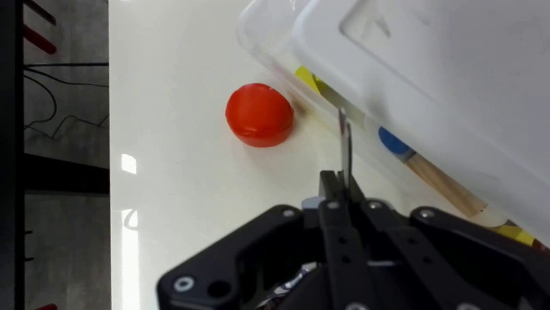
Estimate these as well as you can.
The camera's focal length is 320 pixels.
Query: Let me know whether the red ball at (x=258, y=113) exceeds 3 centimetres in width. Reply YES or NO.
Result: YES
